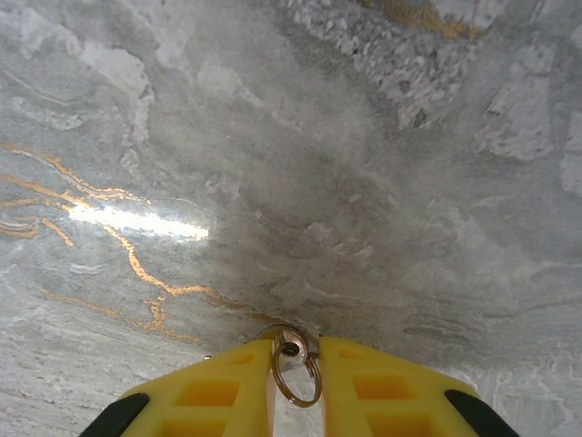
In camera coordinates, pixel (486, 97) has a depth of 6.4cm.
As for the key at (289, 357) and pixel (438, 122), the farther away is the key at (289, 357).
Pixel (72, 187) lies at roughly 7.7cm from the camera.
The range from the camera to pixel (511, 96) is 6.4cm.
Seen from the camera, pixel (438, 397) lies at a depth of 6.2cm.
